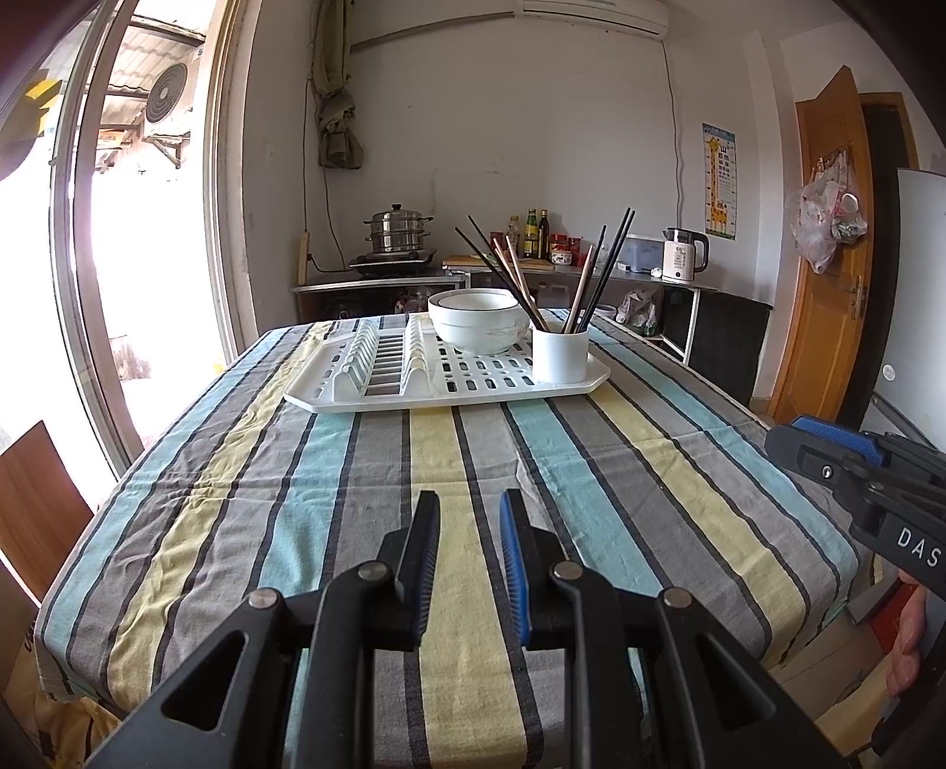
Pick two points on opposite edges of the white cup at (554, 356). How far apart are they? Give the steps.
Real size ≈ 6.5 cm
Edges: (532, 355), (587, 358)
Size in pixels = sqrt((587 - 532)^2 + (358 - 355)^2) = 55 px
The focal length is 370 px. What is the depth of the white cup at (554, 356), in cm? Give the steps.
Depth = focal length * real size / size in pixels = 370 * 6.5 / 55 = 43.7 cm
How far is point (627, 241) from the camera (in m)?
1.496
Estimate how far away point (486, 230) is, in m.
1.662
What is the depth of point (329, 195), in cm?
158.2
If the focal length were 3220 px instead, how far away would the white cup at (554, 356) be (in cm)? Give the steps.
Depth = focal length * real size / size in pixels = 3220 * 6.5 / 55 = 380.5 cm
